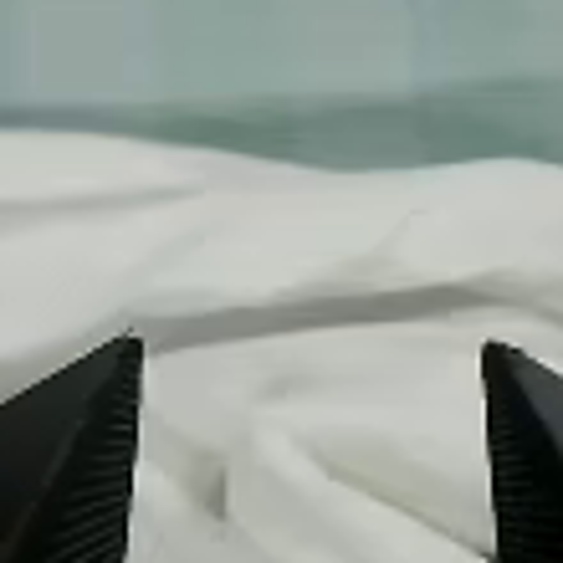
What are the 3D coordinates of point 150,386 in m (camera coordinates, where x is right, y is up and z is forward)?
(-0.035, -0.028, 0.333)

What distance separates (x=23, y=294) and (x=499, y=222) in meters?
0.13

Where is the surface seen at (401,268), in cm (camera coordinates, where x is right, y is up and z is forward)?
(3.3, 0.4, 33.9)

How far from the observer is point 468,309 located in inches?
13.51

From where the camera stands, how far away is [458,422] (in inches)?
13.37

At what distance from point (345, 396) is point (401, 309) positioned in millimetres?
29

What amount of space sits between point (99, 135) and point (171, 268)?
0.140 feet

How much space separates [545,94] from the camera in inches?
13.98

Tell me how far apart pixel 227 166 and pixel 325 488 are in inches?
3.63

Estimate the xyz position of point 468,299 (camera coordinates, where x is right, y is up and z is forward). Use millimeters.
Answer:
(52, -5, 343)

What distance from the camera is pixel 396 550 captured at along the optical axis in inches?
13.29

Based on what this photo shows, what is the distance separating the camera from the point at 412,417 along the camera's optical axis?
1.112 feet

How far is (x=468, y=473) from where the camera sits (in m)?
0.34

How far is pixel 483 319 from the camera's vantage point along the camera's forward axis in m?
0.34

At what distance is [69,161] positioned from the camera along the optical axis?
0.34 meters

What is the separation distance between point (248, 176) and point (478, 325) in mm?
76

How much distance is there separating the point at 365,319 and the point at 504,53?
0.09m

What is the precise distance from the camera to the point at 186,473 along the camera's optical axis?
1.094 ft
